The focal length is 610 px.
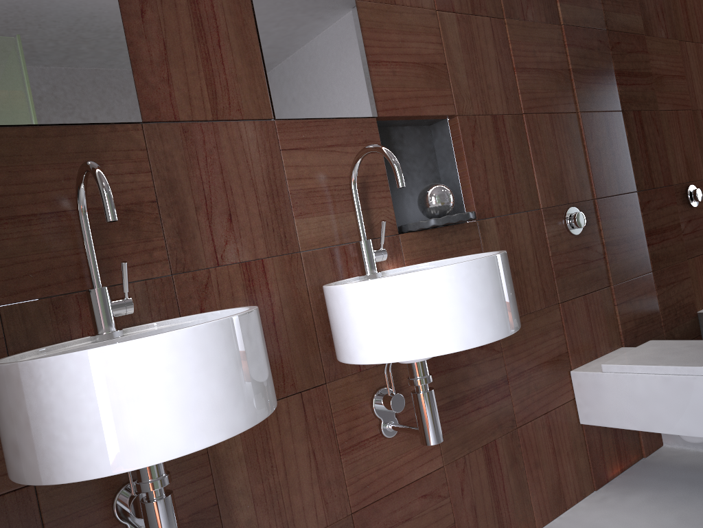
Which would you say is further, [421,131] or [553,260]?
[553,260]

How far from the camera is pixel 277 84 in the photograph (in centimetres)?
145

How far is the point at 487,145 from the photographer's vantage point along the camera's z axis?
1.88m

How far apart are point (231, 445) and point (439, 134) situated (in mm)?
1117

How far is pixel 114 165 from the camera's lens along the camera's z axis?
121 cm

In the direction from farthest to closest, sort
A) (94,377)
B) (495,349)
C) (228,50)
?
1. (495,349)
2. (228,50)
3. (94,377)

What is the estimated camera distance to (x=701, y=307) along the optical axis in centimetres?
225

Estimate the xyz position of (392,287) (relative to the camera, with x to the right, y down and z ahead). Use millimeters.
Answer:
(79, 46, 1172)

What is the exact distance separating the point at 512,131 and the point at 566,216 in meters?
0.35

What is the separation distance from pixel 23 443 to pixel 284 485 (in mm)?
661

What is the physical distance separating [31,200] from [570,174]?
5.56 feet

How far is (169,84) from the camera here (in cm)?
129

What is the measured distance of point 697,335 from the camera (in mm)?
2276

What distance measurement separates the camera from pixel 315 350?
1.44 metres

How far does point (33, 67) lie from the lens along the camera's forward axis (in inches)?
44.7

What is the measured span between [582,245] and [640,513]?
0.87m

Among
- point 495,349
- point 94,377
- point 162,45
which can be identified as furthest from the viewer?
point 495,349

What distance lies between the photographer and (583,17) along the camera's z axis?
89.3 inches

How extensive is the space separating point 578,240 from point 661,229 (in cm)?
45

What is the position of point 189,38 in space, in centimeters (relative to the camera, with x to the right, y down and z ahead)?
(-35, -49, 133)

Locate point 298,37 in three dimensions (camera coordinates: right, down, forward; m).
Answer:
(-0.13, -0.56, 1.50)

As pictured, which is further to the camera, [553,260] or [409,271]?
[553,260]

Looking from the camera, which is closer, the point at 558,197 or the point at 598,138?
the point at 558,197
